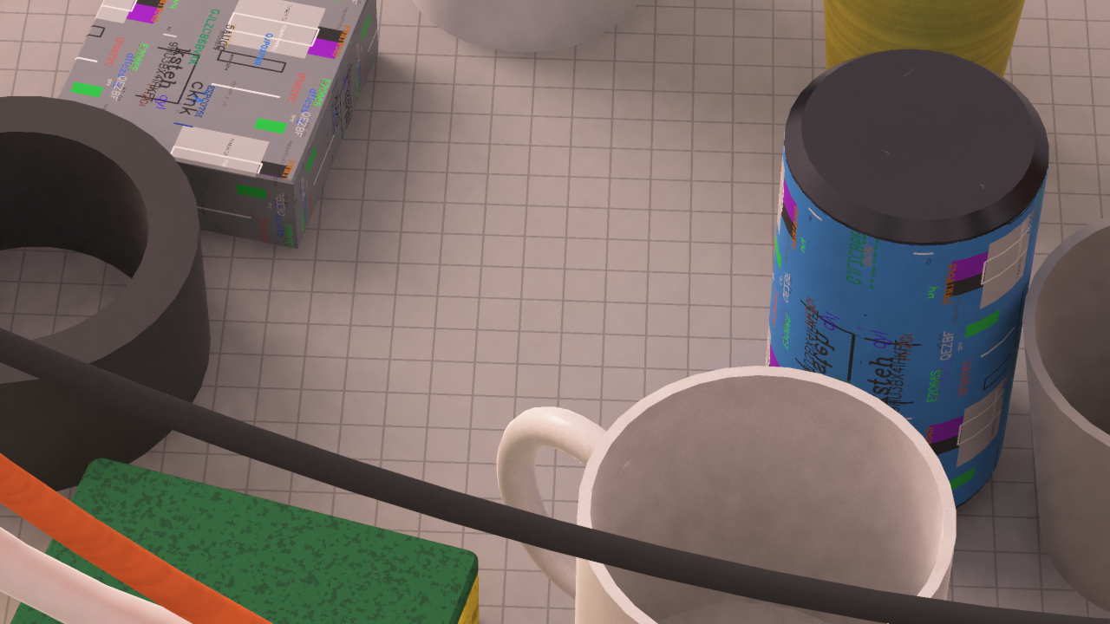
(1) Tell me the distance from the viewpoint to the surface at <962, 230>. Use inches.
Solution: The surface at <962, 230> sits about 35.1in away.
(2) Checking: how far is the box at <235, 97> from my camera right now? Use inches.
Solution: 41.1in, roughly.
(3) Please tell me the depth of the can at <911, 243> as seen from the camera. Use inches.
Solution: I'd say 35.1in.
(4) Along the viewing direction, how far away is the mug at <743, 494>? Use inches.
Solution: It's 36.4in away.
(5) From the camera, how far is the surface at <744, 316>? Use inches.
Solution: 40.6in or so.
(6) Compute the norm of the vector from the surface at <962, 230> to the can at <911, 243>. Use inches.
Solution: Roughly 0.5in.
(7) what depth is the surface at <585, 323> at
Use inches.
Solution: 40.5in or so.
